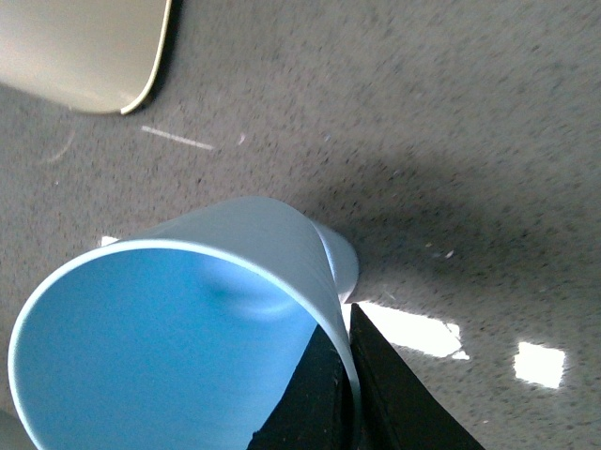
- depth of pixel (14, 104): 434 mm
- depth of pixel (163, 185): 340 mm
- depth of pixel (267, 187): 299 mm
